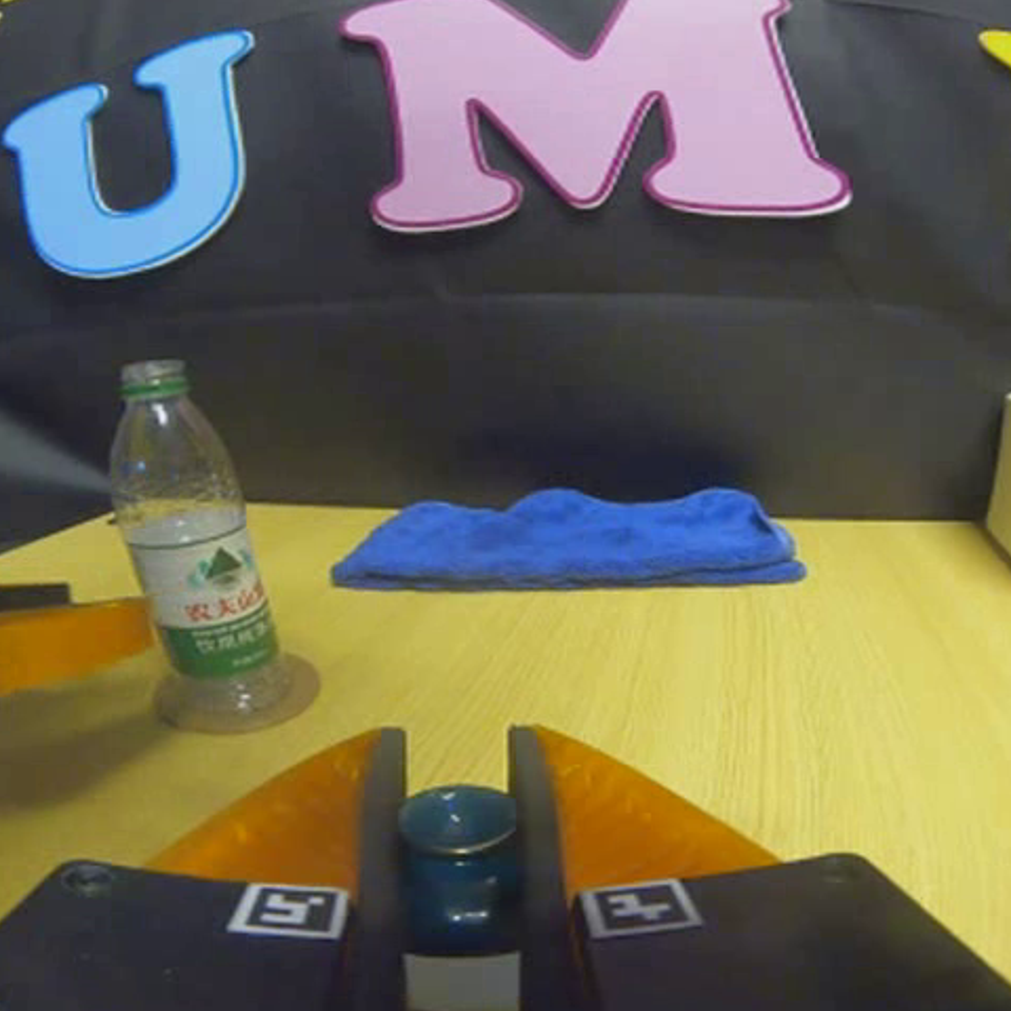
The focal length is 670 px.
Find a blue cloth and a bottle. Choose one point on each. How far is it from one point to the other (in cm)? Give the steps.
Blue cloth: at (557, 544), depth ≈ 53.8 cm
Bottle: at (239, 685), depth ≈ 35.6 cm
Gap across the image ≈ 21.9 cm
Depth gap = 53.8 − 35.6 = 18.2 cm
Straight-line distance = √(gap across the image² + depth gap²) = √(21.9² + 18.2²) = 28.5 cm
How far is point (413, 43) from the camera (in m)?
0.47
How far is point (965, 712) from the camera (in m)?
0.27
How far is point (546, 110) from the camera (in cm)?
46.7
